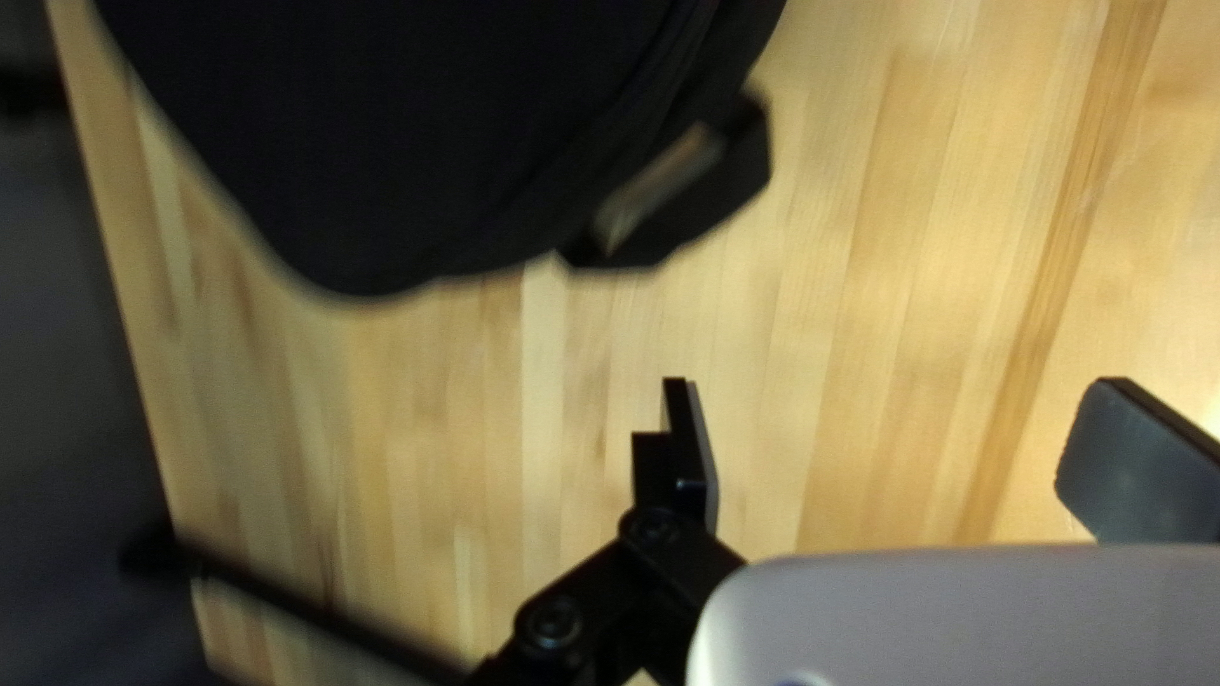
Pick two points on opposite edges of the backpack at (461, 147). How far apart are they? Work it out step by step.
Real size ~ 25.8 cm
Edge pixels: (193, 147), (768, 147)
Size in pixels = 768 - 193 = 575 px
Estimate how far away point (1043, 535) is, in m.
0.301
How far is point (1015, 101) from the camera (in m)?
0.256
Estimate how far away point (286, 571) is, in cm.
56.6
